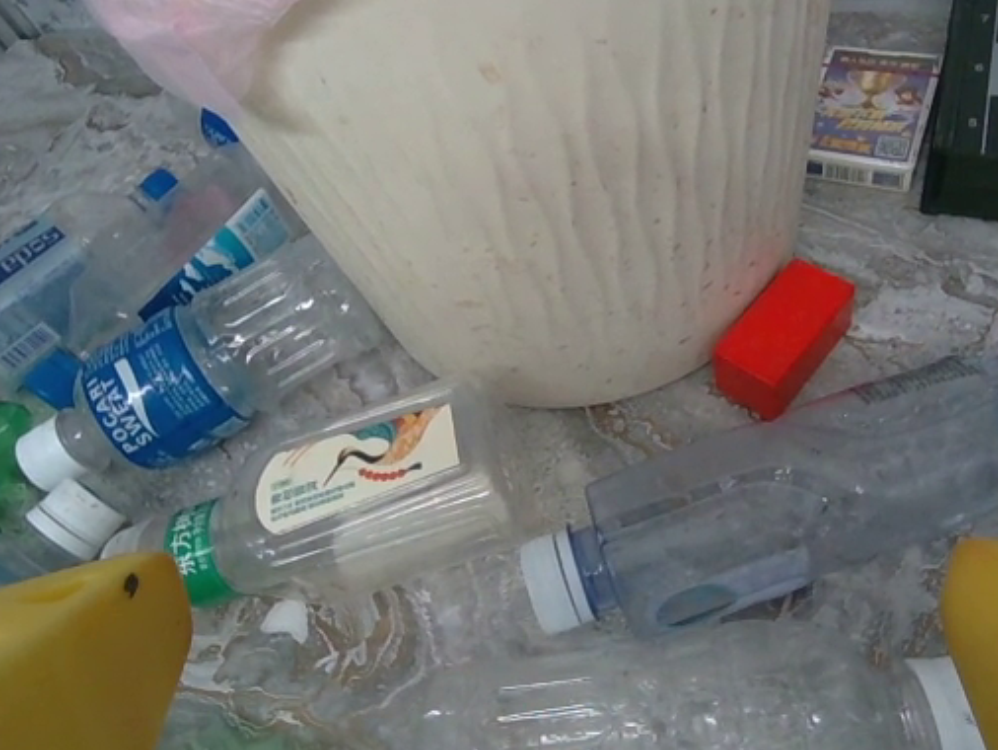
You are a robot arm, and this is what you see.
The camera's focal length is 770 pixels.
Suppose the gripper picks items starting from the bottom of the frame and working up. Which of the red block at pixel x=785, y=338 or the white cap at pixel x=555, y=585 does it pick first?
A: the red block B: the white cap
B
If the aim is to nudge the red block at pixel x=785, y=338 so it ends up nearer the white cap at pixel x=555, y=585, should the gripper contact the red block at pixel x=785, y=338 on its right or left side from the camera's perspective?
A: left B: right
B
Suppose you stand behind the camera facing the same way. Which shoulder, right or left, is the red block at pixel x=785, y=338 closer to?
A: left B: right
B
